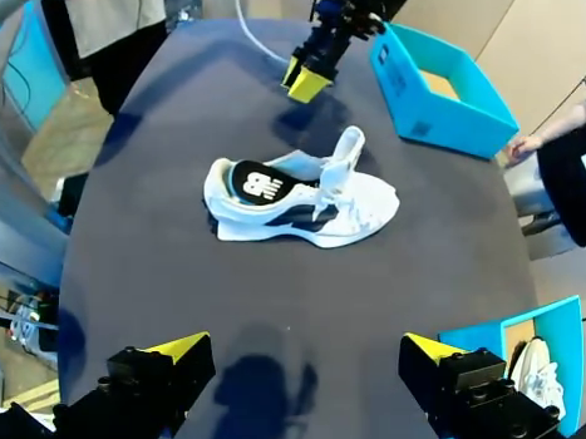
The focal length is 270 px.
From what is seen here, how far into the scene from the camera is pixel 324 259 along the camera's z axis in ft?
1.283

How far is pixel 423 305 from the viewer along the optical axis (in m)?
0.374

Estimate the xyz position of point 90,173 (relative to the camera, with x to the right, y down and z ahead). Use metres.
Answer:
(-0.406, -0.101, 0.412)

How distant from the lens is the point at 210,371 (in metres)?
0.097

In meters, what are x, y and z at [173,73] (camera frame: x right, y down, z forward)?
(-0.311, -0.383, 0.560)

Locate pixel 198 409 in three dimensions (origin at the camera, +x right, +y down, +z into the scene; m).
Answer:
(-0.134, 0.255, 0.275)

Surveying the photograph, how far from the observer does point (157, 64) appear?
579 millimetres

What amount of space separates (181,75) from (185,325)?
0.576m

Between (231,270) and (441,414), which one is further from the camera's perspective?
(231,270)

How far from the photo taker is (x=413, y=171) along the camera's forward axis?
0.492m

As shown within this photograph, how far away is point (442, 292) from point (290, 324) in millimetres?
263

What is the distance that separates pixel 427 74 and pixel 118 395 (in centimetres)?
95.2

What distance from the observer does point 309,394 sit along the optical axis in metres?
0.303

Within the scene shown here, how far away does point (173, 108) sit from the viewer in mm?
500

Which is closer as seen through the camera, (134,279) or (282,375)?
(282,375)

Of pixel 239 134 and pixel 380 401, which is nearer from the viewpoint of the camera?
pixel 380 401

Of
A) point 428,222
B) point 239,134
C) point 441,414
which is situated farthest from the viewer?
point 239,134

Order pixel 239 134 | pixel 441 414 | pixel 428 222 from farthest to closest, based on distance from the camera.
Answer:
pixel 239 134 > pixel 428 222 > pixel 441 414

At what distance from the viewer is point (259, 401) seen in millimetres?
291

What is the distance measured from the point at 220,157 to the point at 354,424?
0.485 meters

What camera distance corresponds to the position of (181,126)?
18.83 inches

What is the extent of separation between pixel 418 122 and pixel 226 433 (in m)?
0.644

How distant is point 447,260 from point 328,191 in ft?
0.894
